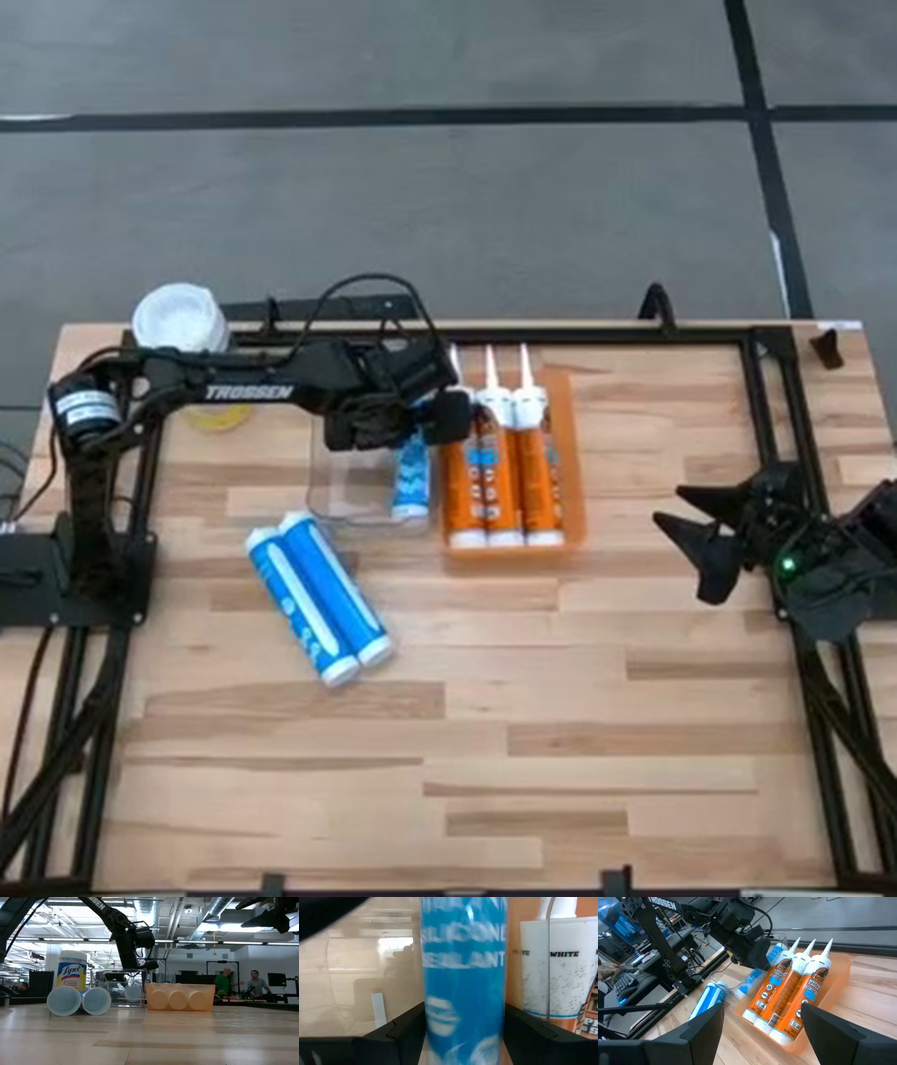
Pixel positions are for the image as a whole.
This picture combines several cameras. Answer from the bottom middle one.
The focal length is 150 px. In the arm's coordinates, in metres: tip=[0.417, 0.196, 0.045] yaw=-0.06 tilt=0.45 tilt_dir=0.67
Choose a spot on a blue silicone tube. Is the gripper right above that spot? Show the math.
Blue silicone tube: at (462, 981)
Where the gripper would land: (463, 1008)
Gap right in the picture ≈ -0.016 m
Gap up in the picture ≈ 0.021 m
Picture right, in the arm's axes = (cos(yaw), sin(yaw)) = (cos(-0.06), sin(-0.06)) = (0.998, -0.060)
Picture up, in the arm's axes = (-sin(yaw), cos(yaw)) = (0.060, 0.998)
Move = gap right × picture right + gap up × picture up = -0.016 × (0.998, -0.060) + 0.021 × (0.060, 0.998) = (-0.015, 0.022) m
Goal = tip + move = (0.417, 0.196) + (-0.015, 0.022) = (0.402, 0.218) m
Length of the move = √((-0.015)² + 0.022²) = 0.027 m
Lined up (within 0.02 m)? 0.027 ≥ 0.02, so no
